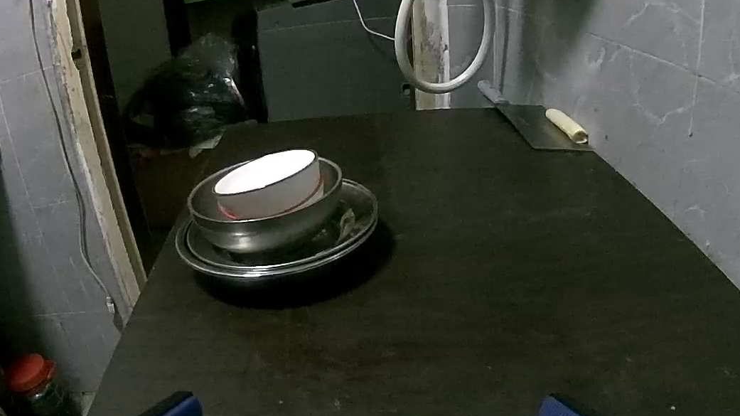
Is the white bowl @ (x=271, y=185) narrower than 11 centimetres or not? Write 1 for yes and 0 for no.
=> 1
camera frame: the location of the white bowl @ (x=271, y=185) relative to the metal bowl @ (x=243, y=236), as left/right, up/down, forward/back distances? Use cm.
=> right by 2.0 centimetres, up by 3.8 centimetres, forward by 0.4 centimetres
